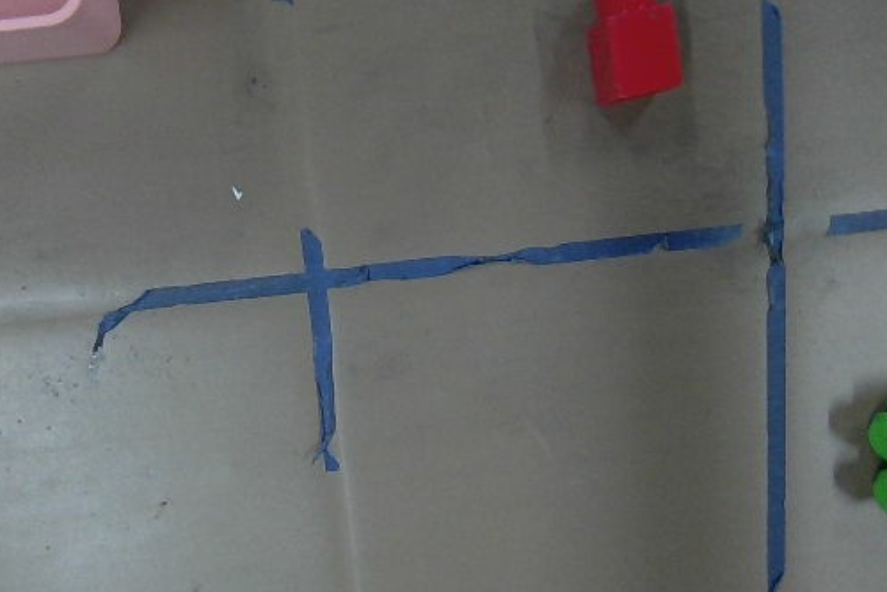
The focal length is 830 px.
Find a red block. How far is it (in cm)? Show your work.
Pixel: (633, 40)
Edges: (589, 40), (675, 28)
Size in pixels = √((675 - 589)² + (40 - 28)²) = 87 px
Actual size ≈ 3.8 cm
Depth = focal length · actual size / size in pixels = 830 · 3.8 / 87 = 36.3 cm
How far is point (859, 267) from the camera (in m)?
0.429
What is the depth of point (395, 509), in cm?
44.7
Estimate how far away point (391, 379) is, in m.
0.433
